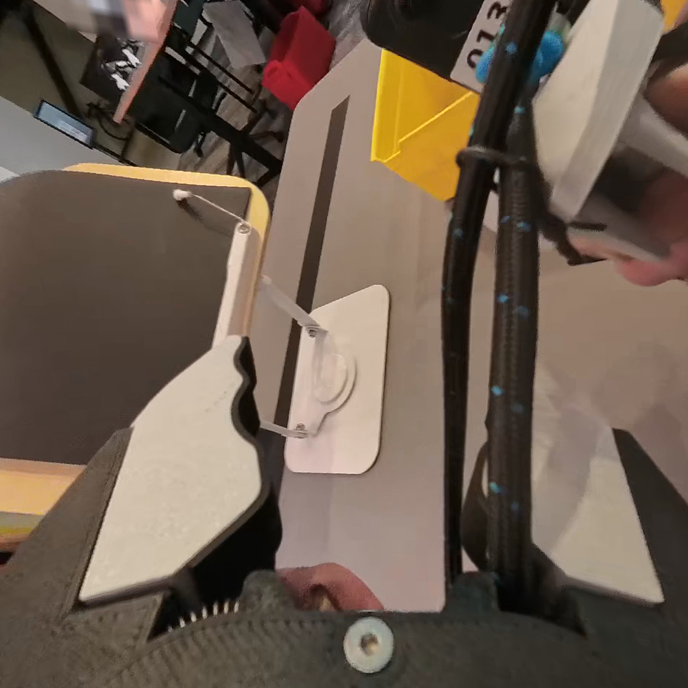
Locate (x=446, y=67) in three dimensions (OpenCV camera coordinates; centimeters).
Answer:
(4.8, -12.6, 18.9)

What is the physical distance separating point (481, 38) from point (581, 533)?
204mm

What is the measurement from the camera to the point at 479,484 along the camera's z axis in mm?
72

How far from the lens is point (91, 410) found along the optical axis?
0.35 metres

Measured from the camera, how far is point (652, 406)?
24.6 centimetres

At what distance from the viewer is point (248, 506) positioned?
0.07 m

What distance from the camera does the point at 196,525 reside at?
0.07 m

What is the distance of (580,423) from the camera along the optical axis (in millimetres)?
83

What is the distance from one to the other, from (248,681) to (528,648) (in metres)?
0.03

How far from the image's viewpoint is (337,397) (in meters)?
0.48

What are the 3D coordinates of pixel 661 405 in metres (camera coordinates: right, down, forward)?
(0.207, 0.041, 0.243)

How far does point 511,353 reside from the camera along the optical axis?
0.205 feet

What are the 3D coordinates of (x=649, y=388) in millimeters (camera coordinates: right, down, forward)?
(205, 31, 251)

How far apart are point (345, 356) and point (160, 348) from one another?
207mm

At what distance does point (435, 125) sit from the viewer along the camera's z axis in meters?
0.35

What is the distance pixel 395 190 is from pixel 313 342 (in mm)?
228

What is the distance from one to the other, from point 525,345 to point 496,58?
0.164ft
